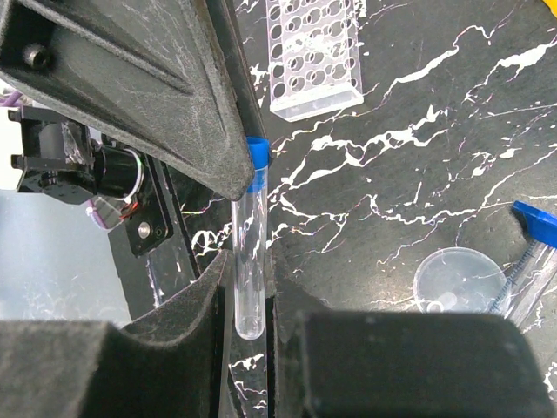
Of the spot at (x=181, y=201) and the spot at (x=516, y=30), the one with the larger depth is the spot at (x=181, y=201).
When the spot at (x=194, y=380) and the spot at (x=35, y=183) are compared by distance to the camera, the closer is the spot at (x=194, y=380).
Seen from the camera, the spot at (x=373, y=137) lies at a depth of 0.322 m.
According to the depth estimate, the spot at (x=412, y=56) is 0.311 m from the camera.
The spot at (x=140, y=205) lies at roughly 0.467 m from the camera.
